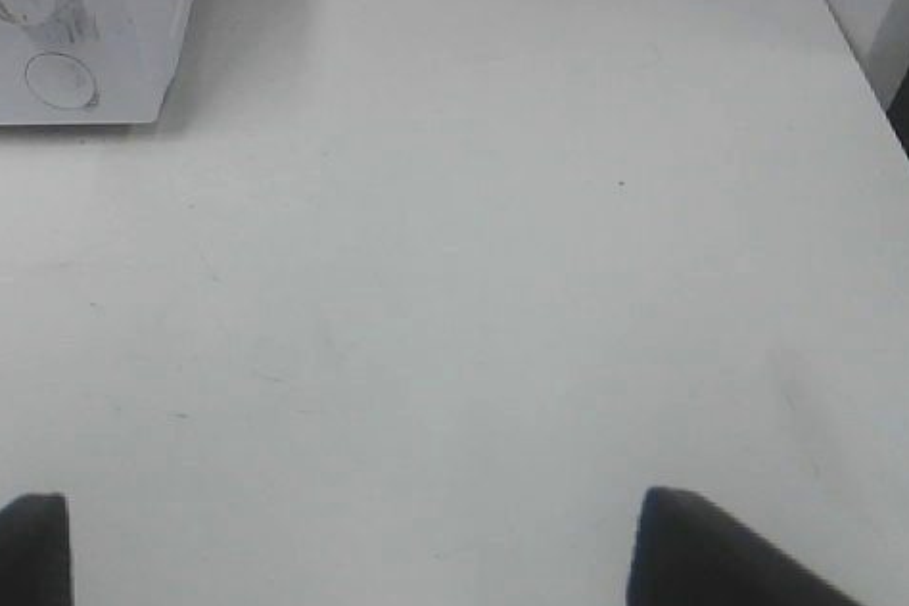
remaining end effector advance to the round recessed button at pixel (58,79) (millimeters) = 413
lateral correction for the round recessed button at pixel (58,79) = left
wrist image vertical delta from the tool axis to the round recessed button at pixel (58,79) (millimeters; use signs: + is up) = 7
